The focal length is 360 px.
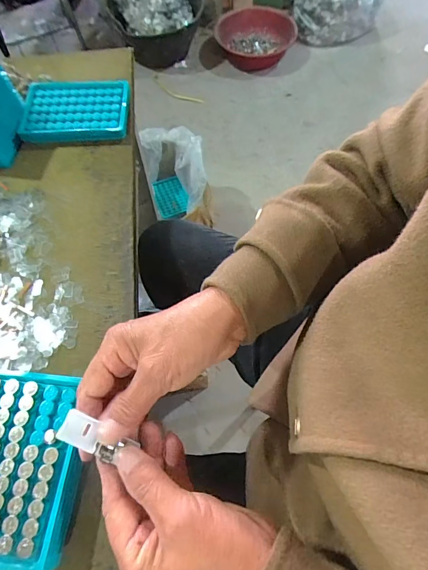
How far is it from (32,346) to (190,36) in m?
1.767

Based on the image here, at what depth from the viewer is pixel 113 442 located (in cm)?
23.6

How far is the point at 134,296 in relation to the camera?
36.5 centimetres

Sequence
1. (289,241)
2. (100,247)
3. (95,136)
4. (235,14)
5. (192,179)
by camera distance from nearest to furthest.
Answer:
(289,241) < (100,247) < (95,136) < (192,179) < (235,14)

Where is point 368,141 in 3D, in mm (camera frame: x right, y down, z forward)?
(126, -116, 294)

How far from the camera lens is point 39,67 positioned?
1.798ft

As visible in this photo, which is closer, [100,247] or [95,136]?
[100,247]

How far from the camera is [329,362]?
225mm

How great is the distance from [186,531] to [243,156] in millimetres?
1388

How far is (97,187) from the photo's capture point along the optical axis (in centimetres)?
42.8

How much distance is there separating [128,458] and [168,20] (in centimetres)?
177.2

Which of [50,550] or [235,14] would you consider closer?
[50,550]

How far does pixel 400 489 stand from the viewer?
0.169 metres

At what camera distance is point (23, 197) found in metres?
0.419

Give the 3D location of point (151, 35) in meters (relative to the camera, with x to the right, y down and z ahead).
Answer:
(-0.264, -1.057, 1.531)

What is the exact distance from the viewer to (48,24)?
67.68 inches

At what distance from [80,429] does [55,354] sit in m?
0.125

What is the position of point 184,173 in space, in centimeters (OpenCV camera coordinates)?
(-8.1, -30.8, 100.2)

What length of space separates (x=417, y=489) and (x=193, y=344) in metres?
0.140

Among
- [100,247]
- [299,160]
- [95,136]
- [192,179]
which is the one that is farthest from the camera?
[299,160]

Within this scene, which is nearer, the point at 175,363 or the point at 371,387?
the point at 371,387

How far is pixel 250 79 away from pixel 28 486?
1.749m

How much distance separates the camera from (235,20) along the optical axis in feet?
5.608
